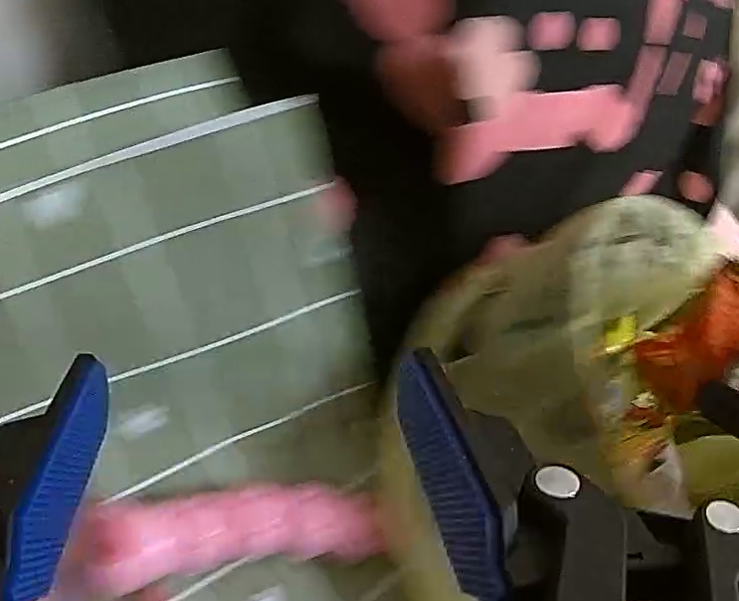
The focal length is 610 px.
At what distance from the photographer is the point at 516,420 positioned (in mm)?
238

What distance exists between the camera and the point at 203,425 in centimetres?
26.0

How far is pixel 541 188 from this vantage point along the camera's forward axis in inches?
13.47

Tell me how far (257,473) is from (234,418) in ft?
0.095

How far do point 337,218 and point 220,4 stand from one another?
0.392 feet

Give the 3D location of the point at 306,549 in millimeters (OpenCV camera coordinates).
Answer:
(-23, 108, 249)

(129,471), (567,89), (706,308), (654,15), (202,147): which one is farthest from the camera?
(654,15)

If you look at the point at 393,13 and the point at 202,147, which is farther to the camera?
the point at 393,13

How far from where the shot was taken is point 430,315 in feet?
0.960

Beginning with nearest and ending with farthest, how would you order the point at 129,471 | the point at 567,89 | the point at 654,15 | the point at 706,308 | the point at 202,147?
the point at 202,147, the point at 129,471, the point at 706,308, the point at 567,89, the point at 654,15

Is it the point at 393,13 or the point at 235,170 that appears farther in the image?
the point at 393,13

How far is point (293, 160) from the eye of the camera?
0.751 feet

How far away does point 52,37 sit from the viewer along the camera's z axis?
8.88 inches

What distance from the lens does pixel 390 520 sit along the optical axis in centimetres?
24.7

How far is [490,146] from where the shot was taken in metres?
0.286

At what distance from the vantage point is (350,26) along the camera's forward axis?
0.251 meters

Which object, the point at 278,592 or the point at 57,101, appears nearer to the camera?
the point at 57,101

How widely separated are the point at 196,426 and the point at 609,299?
8.59 inches

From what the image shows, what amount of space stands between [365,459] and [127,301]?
0.465 feet

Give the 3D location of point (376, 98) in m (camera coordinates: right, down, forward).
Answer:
(0.005, -0.092, 0.269)

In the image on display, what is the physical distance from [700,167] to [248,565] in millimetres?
968

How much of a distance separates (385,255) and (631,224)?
13.1 cm

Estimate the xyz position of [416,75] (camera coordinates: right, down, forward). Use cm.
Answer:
(2.3, -9.6, 25.3)
